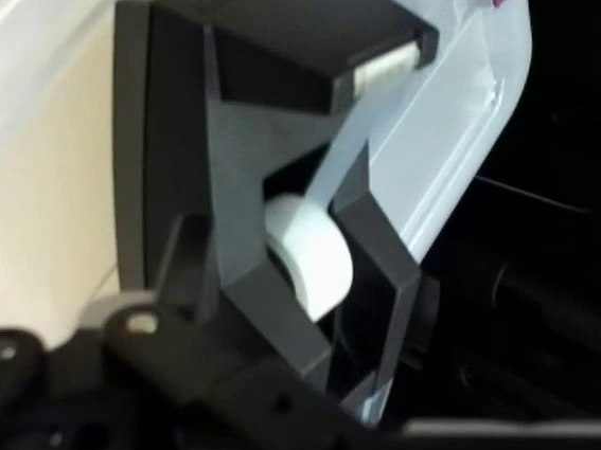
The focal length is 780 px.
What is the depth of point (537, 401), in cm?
82.0
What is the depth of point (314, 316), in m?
0.21
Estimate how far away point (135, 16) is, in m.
0.18
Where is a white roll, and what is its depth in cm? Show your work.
Location: (308, 246)
Edge pixels: (280, 194), (339, 303)
Span in pixels = √((339 - 280)² + (303 - 194)²) = 124 px
True span ≈ 3.6 cm
Depth = focal length · true span / span in pixels = 780 · 3.6 / 124 = 22.6 cm
